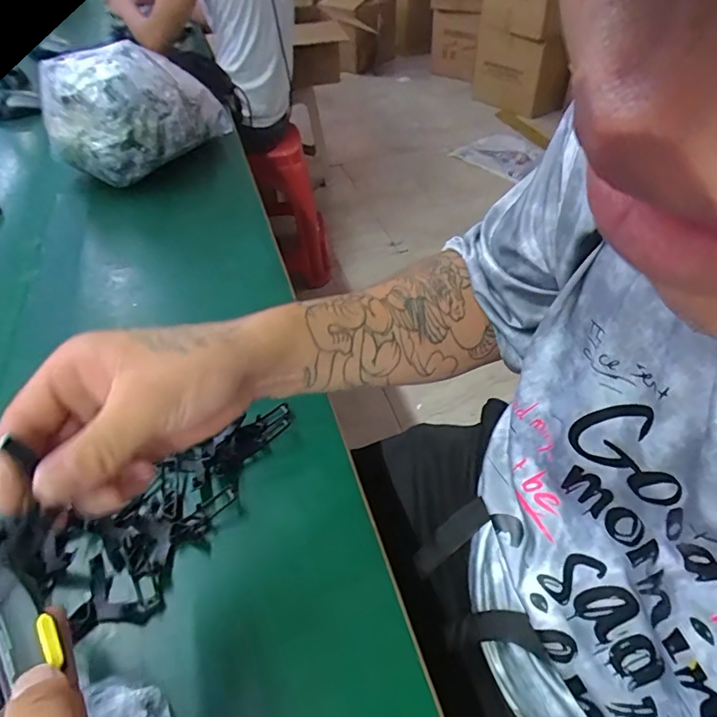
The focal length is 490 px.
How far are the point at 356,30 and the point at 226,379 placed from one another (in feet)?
8.73

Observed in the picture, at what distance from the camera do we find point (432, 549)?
16.40 inches

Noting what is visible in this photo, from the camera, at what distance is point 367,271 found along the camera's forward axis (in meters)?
1.80

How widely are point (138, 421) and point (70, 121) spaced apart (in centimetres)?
63.3

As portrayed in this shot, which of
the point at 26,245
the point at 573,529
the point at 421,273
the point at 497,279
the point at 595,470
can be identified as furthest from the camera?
the point at 26,245

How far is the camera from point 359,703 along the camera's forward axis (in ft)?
0.97

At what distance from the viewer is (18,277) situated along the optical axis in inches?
23.66

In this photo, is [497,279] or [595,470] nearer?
[595,470]

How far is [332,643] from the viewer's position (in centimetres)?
32.2

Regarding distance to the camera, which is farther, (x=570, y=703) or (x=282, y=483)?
(x=282, y=483)

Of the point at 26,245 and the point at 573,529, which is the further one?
the point at 26,245

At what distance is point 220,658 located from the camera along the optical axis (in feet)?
1.03

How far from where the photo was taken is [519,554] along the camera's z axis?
0.34 metres

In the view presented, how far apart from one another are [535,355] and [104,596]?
1.072 feet

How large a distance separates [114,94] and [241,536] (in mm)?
600

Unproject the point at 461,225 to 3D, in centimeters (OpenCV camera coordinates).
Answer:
(43.3, -55.9, 206.3)

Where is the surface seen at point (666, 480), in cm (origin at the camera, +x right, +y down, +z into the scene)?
(15.1, 6.0, 24.1)

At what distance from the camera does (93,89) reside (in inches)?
25.62

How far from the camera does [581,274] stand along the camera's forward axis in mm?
265

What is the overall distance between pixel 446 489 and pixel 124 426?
1.203ft

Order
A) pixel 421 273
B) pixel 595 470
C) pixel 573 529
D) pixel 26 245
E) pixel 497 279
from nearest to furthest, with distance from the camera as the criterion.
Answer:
pixel 595 470 → pixel 573 529 → pixel 497 279 → pixel 421 273 → pixel 26 245

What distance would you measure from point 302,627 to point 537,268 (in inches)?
11.26

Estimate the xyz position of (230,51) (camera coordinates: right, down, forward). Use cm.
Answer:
(-29.8, -71.4, 114.5)
